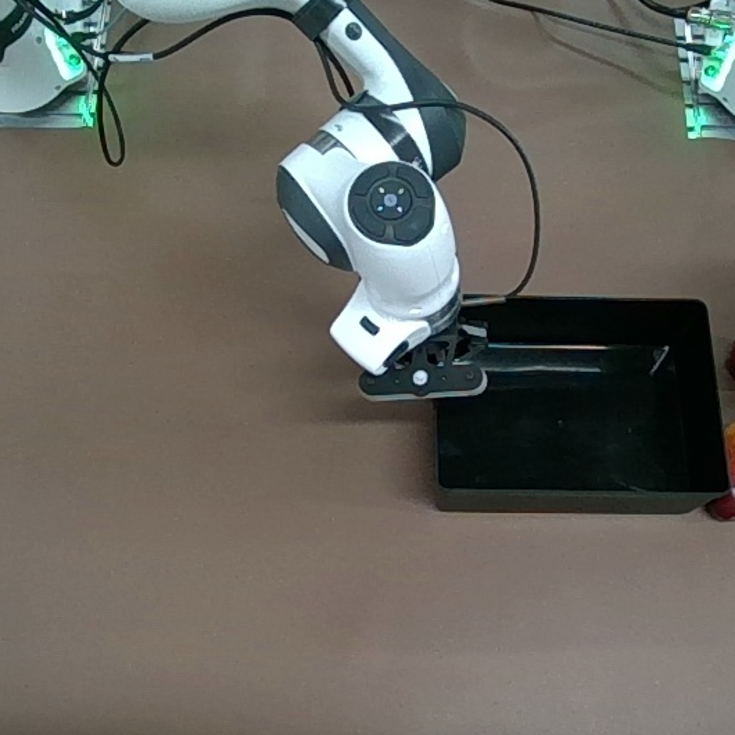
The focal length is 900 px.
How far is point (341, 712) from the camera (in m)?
1.005
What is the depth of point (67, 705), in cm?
101.1
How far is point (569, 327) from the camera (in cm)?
112.6
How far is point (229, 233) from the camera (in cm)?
120.7
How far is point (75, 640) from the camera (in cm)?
103.0
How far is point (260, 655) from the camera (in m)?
1.028
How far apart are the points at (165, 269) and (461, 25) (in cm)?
54.5
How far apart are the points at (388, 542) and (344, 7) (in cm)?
58.3
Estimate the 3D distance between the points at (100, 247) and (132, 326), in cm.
12.6
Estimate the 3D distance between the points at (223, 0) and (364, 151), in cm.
15.7
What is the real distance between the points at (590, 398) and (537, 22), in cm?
58.1
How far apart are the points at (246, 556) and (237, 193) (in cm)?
49.7
